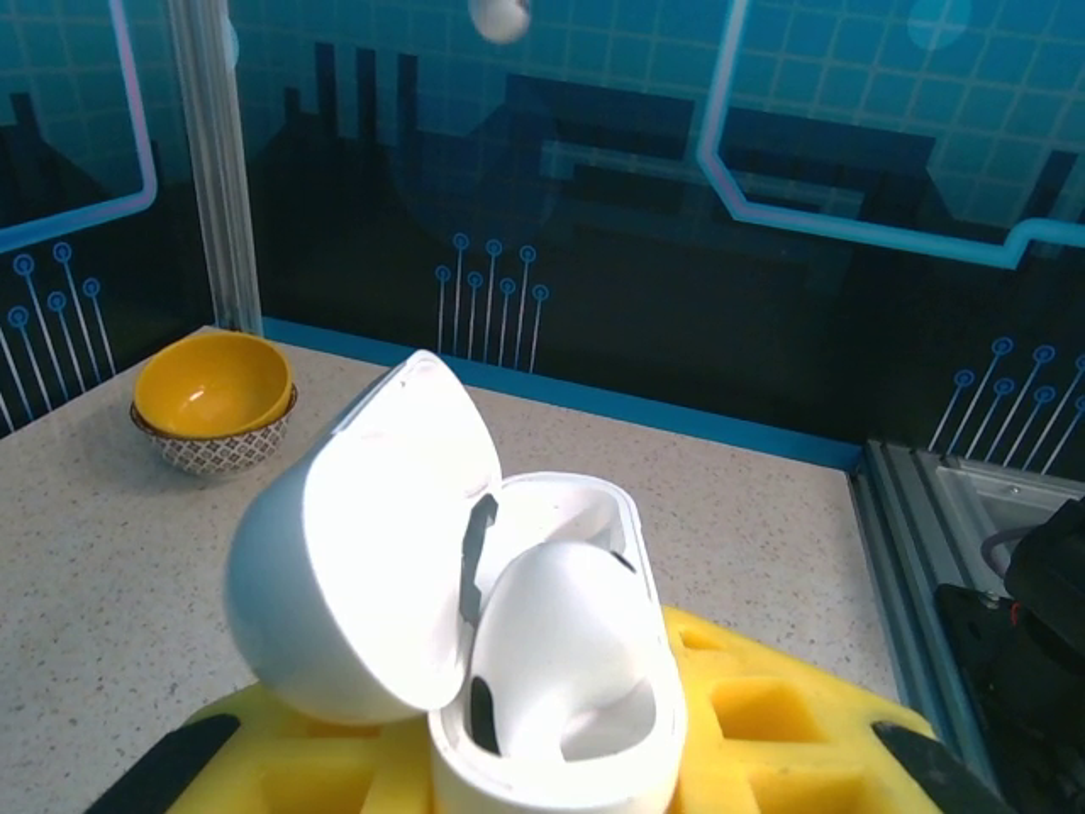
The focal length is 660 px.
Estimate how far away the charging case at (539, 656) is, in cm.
5.4
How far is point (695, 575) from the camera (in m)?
0.49
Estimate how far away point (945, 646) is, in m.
0.45
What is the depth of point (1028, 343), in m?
0.60
